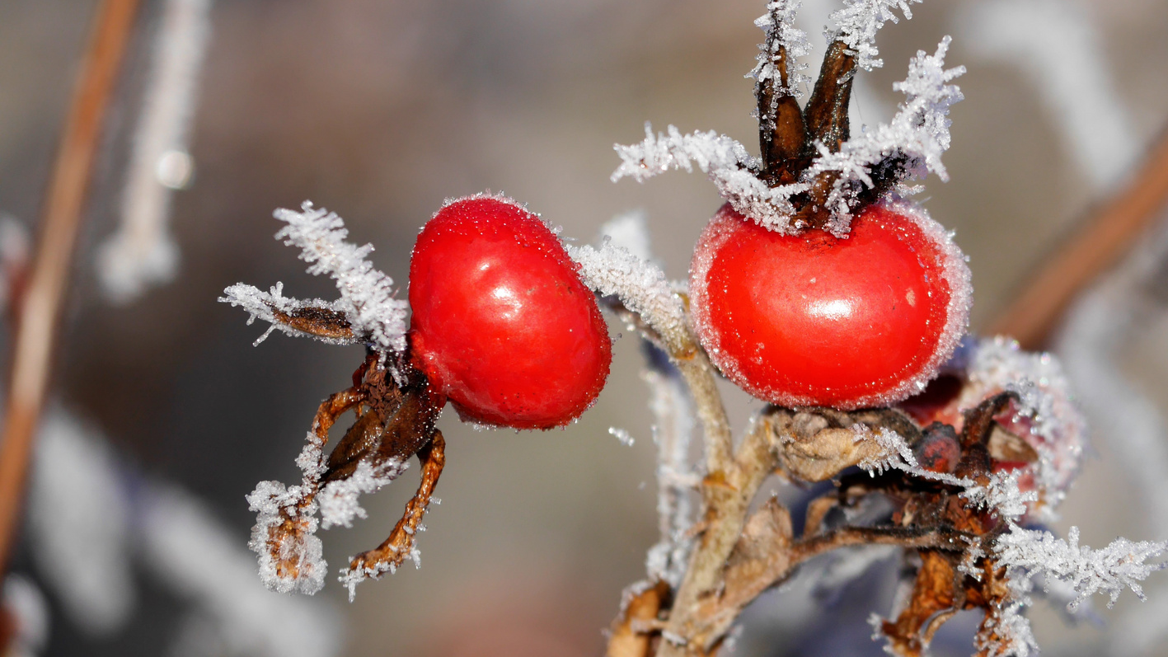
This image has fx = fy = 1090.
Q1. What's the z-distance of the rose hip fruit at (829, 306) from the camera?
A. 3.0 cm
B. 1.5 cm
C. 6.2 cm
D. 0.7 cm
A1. C.

